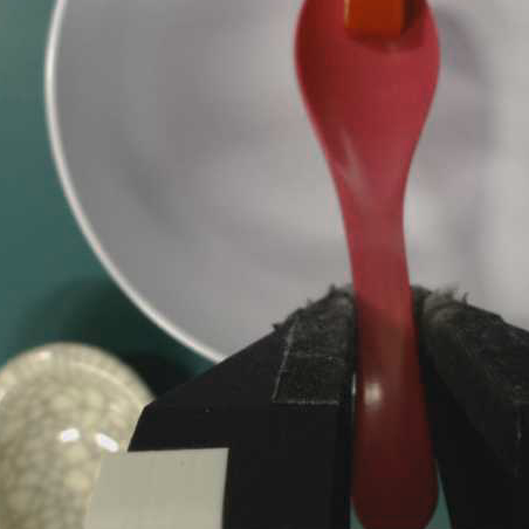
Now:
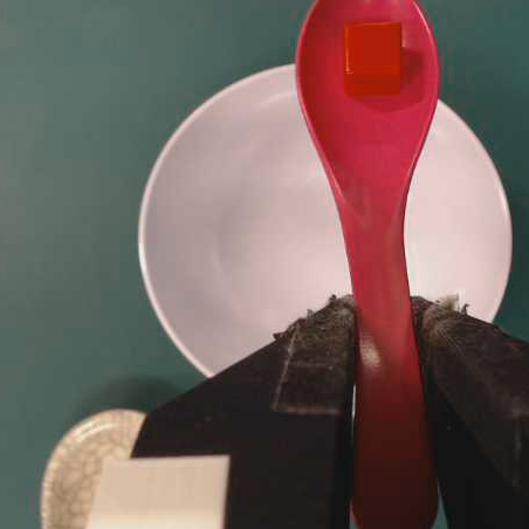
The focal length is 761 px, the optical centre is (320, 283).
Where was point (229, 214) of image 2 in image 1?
[208, 45]
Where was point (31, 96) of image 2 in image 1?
out of view
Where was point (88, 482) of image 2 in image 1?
[36, 429]
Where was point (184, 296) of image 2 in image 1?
[136, 192]
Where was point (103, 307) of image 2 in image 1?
[39, 182]
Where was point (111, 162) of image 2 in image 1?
out of view
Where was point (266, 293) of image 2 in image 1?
[267, 167]
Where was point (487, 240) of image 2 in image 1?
out of view
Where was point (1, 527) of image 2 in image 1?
out of view
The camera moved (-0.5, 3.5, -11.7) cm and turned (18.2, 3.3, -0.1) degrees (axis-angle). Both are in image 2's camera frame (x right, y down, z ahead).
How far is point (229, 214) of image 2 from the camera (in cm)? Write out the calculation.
Match in image 1: (208, 45)
Lens distortion: small
With the camera's turn undone = (208, 45) rotated by (-18.2, -3.3, 0.1) degrees = (169, 293)
Disparity in y = 293 − 214 = 79 px
Pixels from centre = 293 − 283 = 10 px
Depth = (focal length × move down − pixels from centre × move ahead) ÷ disparity = (761 × 3.5 − 10 × (-11.7)) ÷ 79 = (2663.5 − (-117)) ÷ 79 = 2780.5 ÷ 79 = 35.2 cm
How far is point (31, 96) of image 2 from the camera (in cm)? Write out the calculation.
Match in image 1: out of view, so can't triangulate
Depth ≈ 38.7 cm
